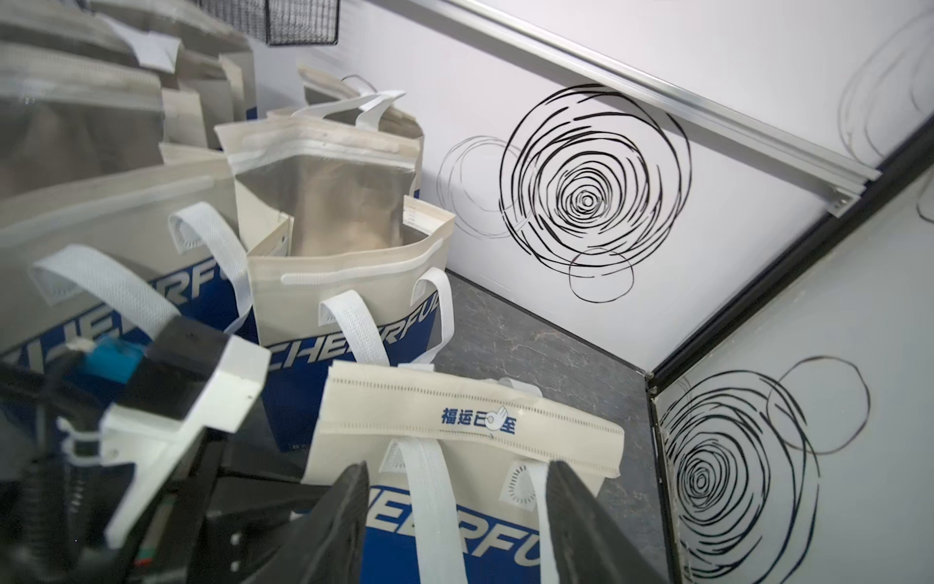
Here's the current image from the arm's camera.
Prompt: What is the projected distance from the fingertips to the bag near (455, 441) along the approach direction in mm?
Response: approx. 76mm

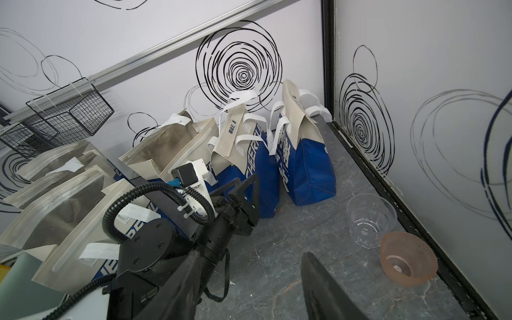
Prompt: What is the projected distance from the fingertips to the bag near (299, 149) along the approach direction in mm?
Response: approx. 301mm

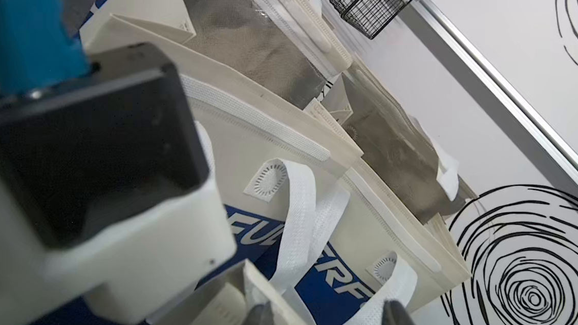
Prompt: What is the projected distance from the fingertips to the bag near (414, 166) along the approach direction in mm?
Response: approx. 224mm

